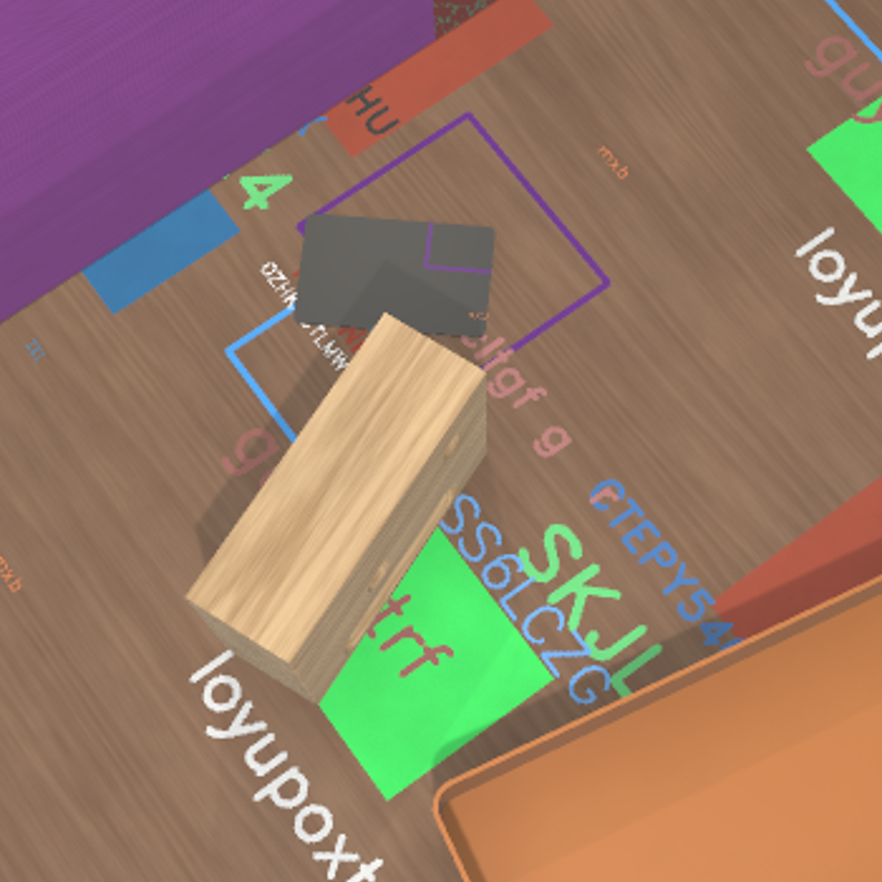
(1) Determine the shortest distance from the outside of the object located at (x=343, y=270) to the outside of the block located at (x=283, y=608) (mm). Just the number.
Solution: 32
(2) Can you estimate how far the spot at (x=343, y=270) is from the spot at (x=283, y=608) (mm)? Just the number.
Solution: 198
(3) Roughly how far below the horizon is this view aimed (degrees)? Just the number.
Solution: 70
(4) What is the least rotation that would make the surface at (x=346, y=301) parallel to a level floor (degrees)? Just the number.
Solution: 0
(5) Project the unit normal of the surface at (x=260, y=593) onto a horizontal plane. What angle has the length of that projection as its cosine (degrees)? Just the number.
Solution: 90
